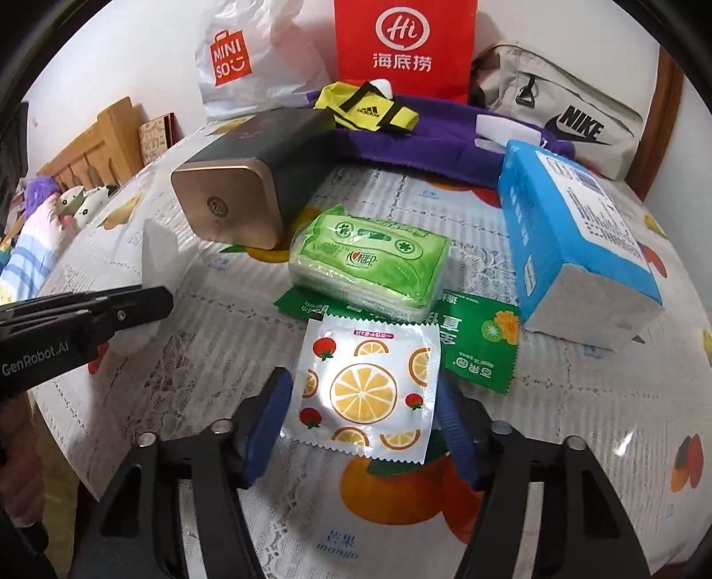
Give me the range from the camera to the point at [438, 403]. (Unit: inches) 4.0 in
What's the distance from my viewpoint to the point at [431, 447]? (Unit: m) 0.103 m
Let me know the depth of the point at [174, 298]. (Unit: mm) 149 mm
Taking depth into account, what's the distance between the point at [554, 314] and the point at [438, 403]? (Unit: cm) 7.9 cm
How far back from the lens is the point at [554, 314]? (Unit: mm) 117 mm
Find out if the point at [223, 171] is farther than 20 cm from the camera no
